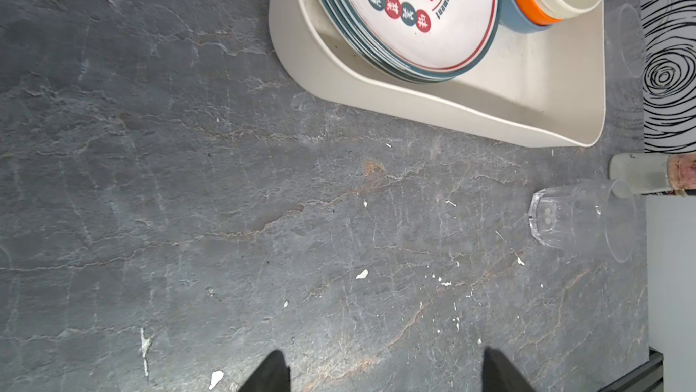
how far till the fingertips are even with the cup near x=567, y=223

Around 10.7 inches.

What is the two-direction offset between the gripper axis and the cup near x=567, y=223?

8.6 inches to the right / 5.7 inches down.

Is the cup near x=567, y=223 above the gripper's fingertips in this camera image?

Yes.

